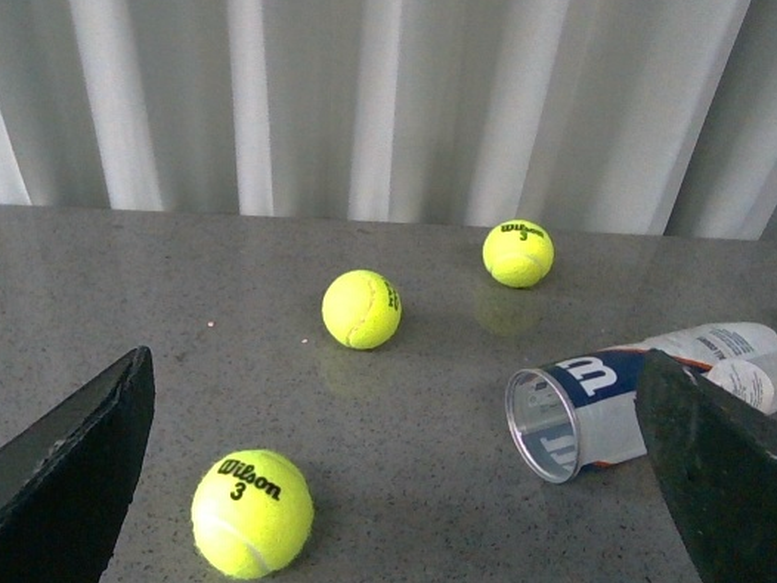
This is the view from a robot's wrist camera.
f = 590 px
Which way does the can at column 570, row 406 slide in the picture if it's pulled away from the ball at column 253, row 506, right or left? right
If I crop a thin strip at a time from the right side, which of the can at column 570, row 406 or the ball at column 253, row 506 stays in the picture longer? the ball
